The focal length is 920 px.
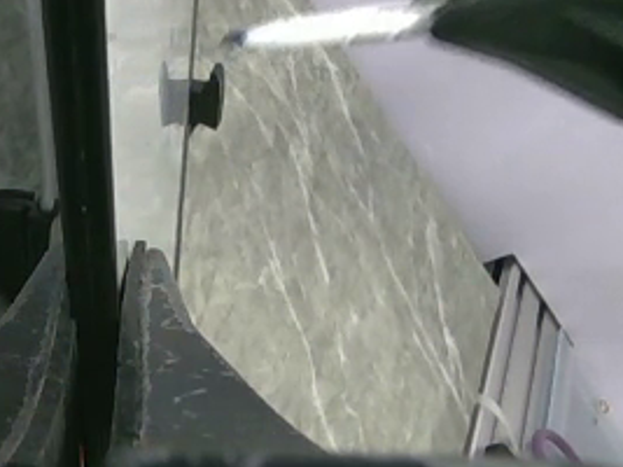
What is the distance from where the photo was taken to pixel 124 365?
0.314ft

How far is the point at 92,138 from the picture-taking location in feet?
0.31

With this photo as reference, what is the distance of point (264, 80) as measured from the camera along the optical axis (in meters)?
0.54

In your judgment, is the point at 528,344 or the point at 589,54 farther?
the point at 528,344

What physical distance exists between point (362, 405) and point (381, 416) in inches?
0.65

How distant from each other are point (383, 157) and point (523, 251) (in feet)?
0.55

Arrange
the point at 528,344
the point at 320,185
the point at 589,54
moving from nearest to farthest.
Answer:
the point at 589,54 → the point at 320,185 → the point at 528,344

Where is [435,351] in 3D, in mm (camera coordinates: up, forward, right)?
(-71, 586, 73)

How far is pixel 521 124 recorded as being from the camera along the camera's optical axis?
2.223 ft

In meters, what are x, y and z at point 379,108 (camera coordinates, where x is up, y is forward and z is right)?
(0.088, 0.653, 0.046)

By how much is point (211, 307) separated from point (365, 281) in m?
0.15

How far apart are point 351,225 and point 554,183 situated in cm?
21.0

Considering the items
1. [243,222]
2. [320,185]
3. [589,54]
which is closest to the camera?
[589,54]

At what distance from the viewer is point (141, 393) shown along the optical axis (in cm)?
8.8

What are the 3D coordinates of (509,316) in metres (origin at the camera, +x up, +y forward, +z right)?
(-0.058, 0.701, 0.140)

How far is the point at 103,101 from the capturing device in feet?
0.31

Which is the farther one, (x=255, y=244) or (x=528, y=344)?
(x=528, y=344)

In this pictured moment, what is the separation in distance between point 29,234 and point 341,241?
254 mm

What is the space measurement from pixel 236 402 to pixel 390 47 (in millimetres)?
590

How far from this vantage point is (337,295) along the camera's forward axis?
51.3cm

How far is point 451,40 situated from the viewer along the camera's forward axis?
264 mm

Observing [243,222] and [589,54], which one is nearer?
[589,54]

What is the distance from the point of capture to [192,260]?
0.42 m
